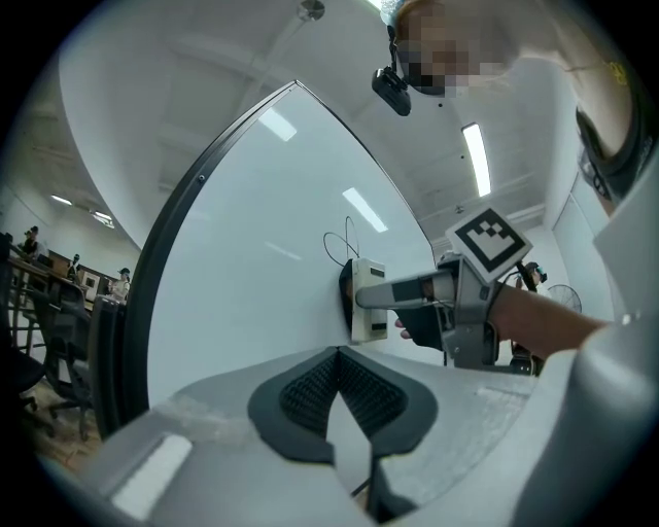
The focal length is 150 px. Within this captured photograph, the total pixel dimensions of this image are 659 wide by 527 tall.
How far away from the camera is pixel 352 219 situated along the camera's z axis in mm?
268

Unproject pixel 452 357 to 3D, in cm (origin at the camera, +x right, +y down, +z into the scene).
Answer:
(11.5, 8.7, 11.3)

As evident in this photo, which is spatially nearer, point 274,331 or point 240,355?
point 240,355

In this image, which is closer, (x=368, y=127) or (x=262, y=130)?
(x=262, y=130)

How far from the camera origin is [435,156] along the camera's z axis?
1.76m

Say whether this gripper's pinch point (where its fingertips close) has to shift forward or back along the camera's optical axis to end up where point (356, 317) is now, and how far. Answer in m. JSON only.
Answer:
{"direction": "forward", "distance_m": 0.067}

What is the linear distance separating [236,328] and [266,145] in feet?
0.71

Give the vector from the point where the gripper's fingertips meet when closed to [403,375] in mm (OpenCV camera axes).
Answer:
(26, -1, -48)

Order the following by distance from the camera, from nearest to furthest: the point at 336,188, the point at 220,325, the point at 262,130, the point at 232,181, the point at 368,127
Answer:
the point at 220,325 < the point at 232,181 < the point at 262,130 < the point at 336,188 < the point at 368,127

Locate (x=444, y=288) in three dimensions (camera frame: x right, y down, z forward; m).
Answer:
(0.104, 0.021, 0.125)

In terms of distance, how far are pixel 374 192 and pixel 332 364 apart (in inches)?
16.14

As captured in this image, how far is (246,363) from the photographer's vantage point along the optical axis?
10.3 cm

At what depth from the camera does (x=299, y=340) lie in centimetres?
14.3

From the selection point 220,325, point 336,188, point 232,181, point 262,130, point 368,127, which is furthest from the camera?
point 368,127

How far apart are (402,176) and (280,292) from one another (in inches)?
104.93

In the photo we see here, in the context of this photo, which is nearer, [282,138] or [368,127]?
[282,138]

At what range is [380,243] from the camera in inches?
12.98

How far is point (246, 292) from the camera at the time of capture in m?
0.12

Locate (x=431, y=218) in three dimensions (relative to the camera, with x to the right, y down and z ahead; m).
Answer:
(1.860, -0.883, 2.540)

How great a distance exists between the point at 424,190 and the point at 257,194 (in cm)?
286.5

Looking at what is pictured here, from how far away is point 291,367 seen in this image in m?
0.07

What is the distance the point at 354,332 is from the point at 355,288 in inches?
2.13

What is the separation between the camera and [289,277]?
153 millimetres

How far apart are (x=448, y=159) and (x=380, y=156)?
106.3 cm

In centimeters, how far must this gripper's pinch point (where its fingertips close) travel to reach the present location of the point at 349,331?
9.3

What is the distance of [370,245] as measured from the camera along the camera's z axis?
0.29 meters

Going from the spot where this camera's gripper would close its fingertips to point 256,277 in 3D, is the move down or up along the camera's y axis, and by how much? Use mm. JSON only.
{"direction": "up", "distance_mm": 43}
